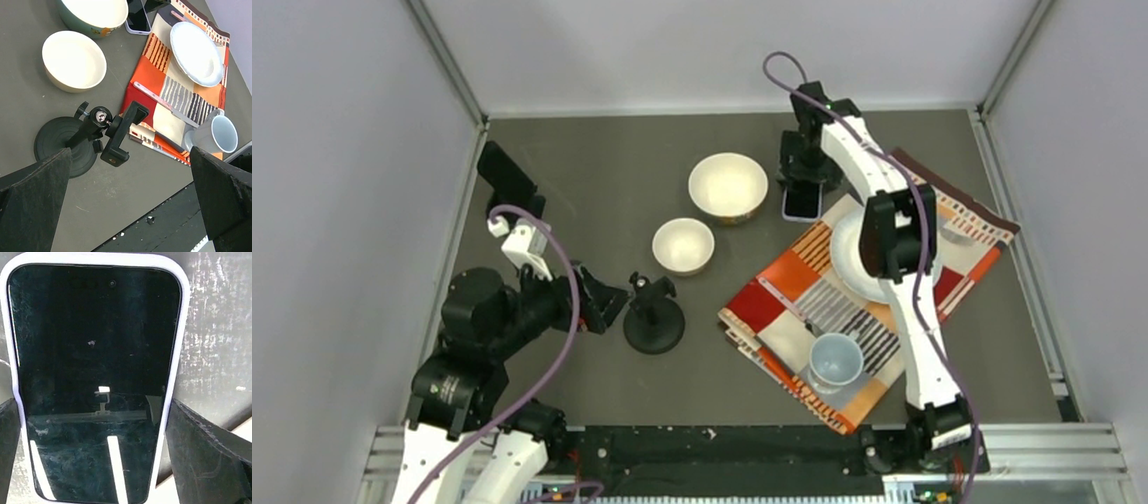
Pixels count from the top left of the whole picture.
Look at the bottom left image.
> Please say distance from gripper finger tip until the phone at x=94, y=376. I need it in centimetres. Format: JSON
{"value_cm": 2}
